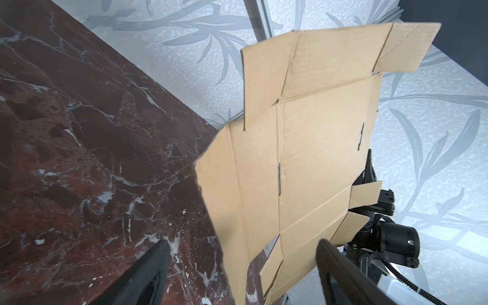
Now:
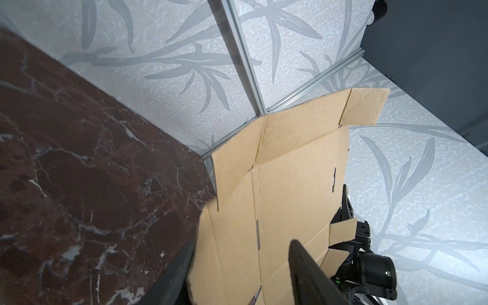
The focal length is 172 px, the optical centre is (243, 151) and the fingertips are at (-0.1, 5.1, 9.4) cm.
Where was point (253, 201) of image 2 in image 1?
[276, 140]
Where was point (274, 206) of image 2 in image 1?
[297, 152]
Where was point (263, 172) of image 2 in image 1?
[288, 111]
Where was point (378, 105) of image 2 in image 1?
[421, 46]
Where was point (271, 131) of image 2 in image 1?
[301, 57]
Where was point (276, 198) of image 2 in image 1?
[301, 143]
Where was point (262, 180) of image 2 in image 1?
[287, 119]
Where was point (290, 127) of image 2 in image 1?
[321, 58]
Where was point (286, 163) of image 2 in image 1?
[312, 105]
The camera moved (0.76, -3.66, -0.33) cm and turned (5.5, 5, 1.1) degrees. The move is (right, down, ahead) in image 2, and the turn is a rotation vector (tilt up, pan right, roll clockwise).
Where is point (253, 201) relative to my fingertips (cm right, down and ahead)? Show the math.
Match in image 1: (276, 140)
Lens distortion: small, but non-square pixels can throw off triangulation
Estimated depth ~ 15.0 cm
Right of the camera ~ 0.9 cm
Down from the camera ~ 4.1 cm
From the fingertips = (right, down, depth) - fingertips = (0.9, 4.1, 15.0) - (-0.1, 5.1, 9.4) = (1.0, -1.0, 5.6) cm
Would the fingertips close on that exact spot? no
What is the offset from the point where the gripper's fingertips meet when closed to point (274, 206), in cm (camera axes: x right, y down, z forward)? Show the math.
Match in image 1: (297, 152)
Lens distortion: small, but non-square pixels can throw off triangulation
Estimated depth ~ 17.6 cm
Right of the camera ~ 3.2 cm
Down from the camera ~ 5.3 cm
From the fingertips = (right, down, depth) - fingertips = (3.2, 5.3, 17.6) - (-0.1, 5.1, 9.4) = (3.3, 0.2, 8.2) cm
Would the fingertips close on that exact spot? no
